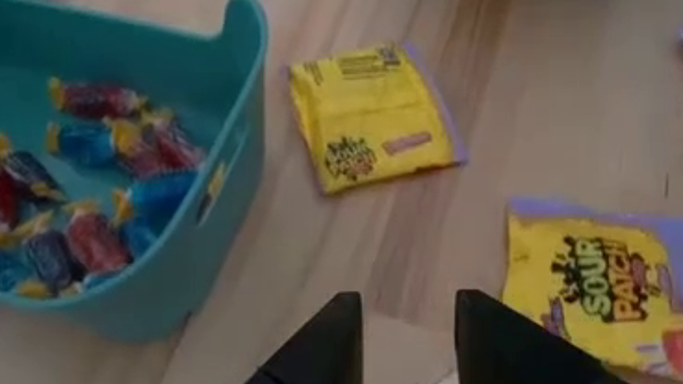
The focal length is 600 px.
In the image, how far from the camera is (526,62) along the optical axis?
321 millimetres

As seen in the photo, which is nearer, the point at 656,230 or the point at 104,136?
the point at 656,230

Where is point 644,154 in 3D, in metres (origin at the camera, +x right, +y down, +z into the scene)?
(0.145, -0.018, 0.286)

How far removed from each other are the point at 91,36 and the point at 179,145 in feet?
0.22

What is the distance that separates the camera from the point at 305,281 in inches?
10.17

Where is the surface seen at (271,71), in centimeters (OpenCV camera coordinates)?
(-3.7, -6.5, 32.6)

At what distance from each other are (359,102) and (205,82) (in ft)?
0.24

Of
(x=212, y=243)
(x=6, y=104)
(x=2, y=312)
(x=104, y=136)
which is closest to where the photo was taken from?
(x=212, y=243)

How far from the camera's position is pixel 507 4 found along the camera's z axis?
0.34m

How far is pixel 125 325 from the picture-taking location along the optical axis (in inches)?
8.39

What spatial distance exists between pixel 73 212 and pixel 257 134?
0.09m

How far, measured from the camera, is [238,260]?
26.5 cm

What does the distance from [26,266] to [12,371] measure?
44mm

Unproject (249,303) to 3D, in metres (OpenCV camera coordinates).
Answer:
(-0.039, 0.047, 0.254)

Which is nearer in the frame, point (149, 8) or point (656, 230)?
point (656, 230)

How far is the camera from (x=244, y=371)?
238mm

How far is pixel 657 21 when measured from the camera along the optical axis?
33.2cm

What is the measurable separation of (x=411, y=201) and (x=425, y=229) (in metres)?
0.02

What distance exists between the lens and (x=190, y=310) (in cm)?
24.4

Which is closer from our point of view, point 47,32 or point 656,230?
point 656,230

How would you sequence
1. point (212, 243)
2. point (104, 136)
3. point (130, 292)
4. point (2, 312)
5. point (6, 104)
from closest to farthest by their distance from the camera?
point (130, 292) < point (212, 243) < point (2, 312) < point (104, 136) < point (6, 104)

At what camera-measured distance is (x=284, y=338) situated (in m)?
0.24

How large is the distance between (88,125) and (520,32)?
0.23m
